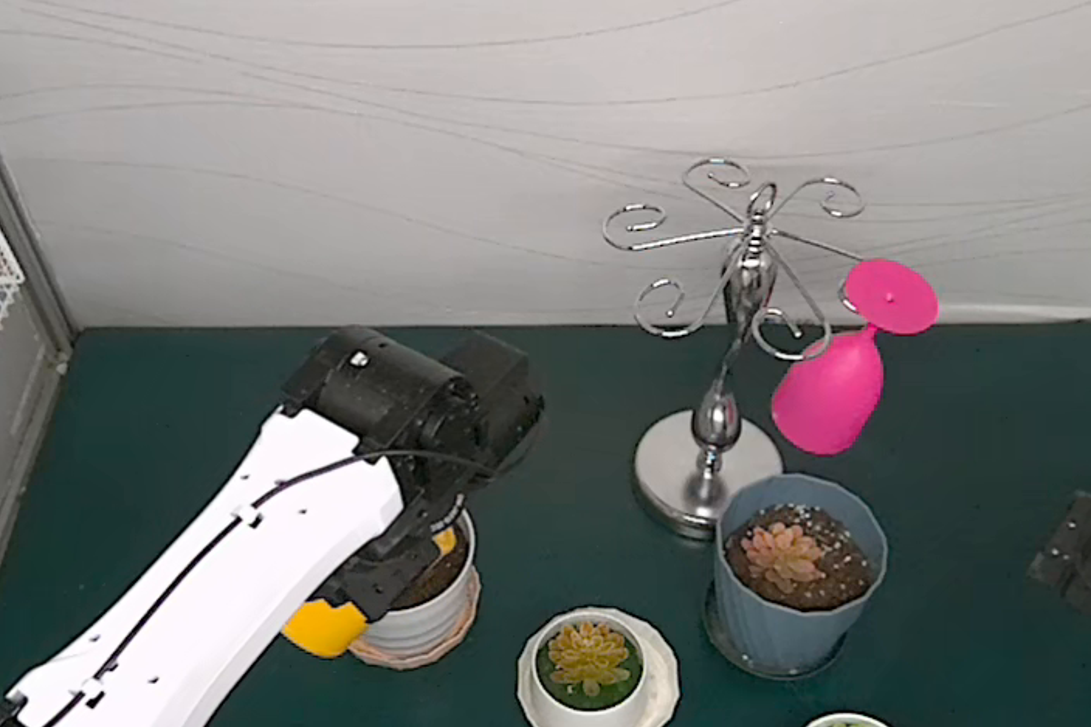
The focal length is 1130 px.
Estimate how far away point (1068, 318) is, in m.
1.28
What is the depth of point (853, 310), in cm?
87.2
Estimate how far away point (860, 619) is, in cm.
92.3
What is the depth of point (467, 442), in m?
0.57
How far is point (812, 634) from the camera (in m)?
0.92
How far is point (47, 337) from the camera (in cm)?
124.1
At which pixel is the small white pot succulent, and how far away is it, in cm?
(602, 684), 89.6 cm
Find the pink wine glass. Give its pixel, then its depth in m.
(823, 400), 0.967 m
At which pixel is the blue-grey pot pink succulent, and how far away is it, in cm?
(798, 557), 93.0 cm
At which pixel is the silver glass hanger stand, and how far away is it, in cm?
(679, 472), 110.2 cm
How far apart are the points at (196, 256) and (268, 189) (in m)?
0.12
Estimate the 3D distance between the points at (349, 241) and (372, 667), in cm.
44.6
